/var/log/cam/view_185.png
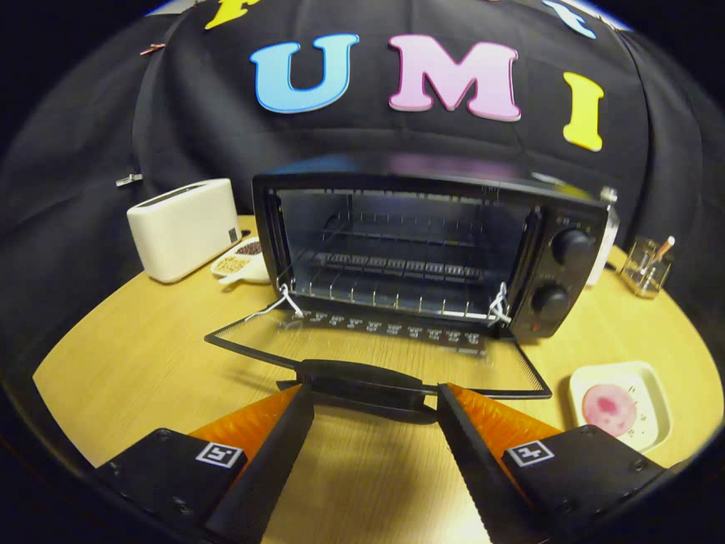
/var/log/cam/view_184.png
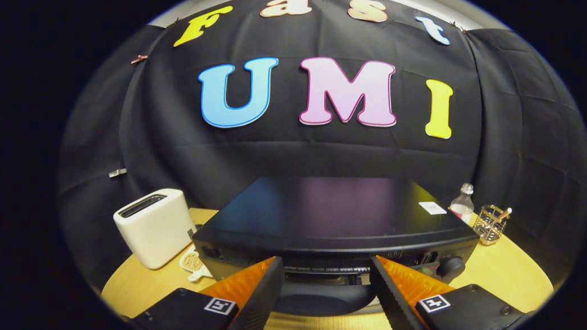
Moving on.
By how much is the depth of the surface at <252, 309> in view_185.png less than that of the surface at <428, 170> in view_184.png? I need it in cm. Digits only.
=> 26.9
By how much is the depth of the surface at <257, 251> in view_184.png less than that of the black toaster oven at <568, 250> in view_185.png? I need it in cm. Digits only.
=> 3.7
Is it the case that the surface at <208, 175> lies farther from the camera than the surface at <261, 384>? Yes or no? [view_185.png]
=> yes
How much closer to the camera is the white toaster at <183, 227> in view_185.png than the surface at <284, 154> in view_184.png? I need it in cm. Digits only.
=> 25.9
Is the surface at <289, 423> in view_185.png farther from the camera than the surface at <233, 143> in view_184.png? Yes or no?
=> no
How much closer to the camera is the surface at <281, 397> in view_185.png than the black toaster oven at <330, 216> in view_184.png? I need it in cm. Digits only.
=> 7.8
